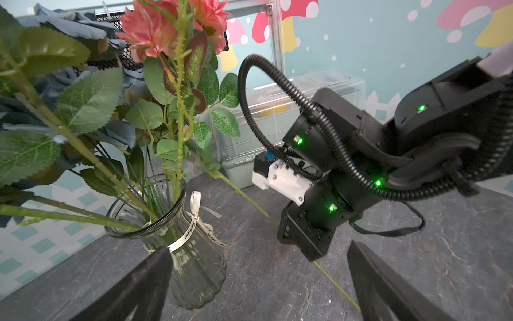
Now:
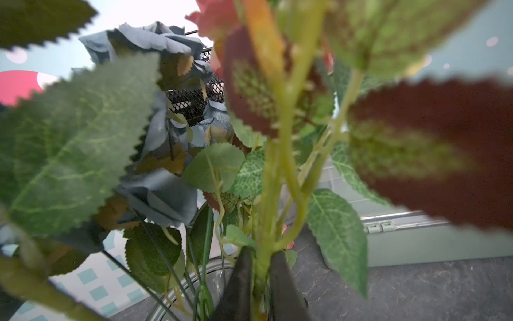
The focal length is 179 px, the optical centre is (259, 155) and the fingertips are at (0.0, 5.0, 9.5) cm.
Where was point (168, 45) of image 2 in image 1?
[91, 34]
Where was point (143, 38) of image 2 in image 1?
[71, 29]
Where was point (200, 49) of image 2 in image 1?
[112, 31]
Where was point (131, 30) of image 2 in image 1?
[59, 22]
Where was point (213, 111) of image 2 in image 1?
[129, 77]
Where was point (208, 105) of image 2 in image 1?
[124, 73]
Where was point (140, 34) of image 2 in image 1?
[67, 25]
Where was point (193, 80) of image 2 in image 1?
[108, 53]
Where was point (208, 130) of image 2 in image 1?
[127, 93]
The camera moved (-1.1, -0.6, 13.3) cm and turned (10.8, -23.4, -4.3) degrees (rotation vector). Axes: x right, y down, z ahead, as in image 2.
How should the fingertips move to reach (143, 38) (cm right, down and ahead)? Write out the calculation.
In image 1: (71, 29)
Lens distortion: small
Without the rotation = (71, 29) rotated by (-10.8, 23.4, 4.3) degrees = (197, 89)
Shift in x = 197 - 143 = 54 px
Pixels from centre = 197 - 259 = -62 px
Depth = (focal length · move right - pixels from centre · move ahead) / shift = (179 · (-1.1) - (-62) · 13.3) / 54 = (-196.9 - (-824.6)) / 54 = 627.7 / 54 = 11.6 cm
Right of the camera ≈ -7.5 cm
Down from the camera ≈ -7.1 cm
From the fingertips = (right, down, depth) - fingertips = (-7.5, -7.1, 11.6) - (0.0, 5.0, 9.5) = (-7.5, -12.1, 2.1) cm
Is that point where the fingertips would close? no
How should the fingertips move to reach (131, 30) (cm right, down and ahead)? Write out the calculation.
In image 1: (59, 22)
Lens distortion: small
Without the rotation = (59, 22) rotated by (-10.8, 23.4, 4.3) degrees = (192, 86)
Shift in x = 192 - 131 = 61 px
Pixels from centre = 192 - 259 = -67 px
Depth = (focal length · move right - pixels from centre · move ahead) / shift = (179 · (-1.1) - (-67) · 13.3) / 61 = (-196.9 - (-891.1)) / 61 = 694.2 / 61 = 11.4 cm
Right of the camera ≈ -8.1 cm
Down from the camera ≈ -7.4 cm
From the fingertips = (right, down, depth) - fingertips = (-8.1, -7.4, 11.4) - (0.0, 5.0, 9.5) = (-8.1, -12.4, 1.9) cm
Is that point where the fingertips would close? no
